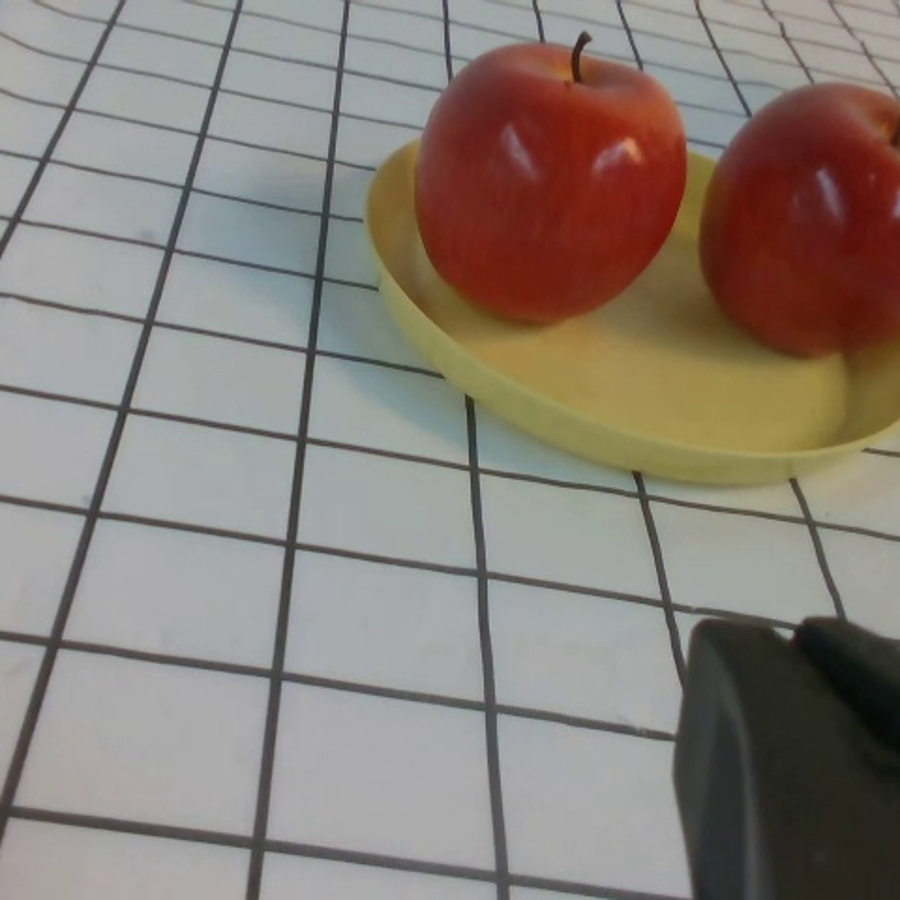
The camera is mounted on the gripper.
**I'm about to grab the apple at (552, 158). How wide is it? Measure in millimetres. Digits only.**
77

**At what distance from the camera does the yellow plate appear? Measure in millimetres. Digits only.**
352

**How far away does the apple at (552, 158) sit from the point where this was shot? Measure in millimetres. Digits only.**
307

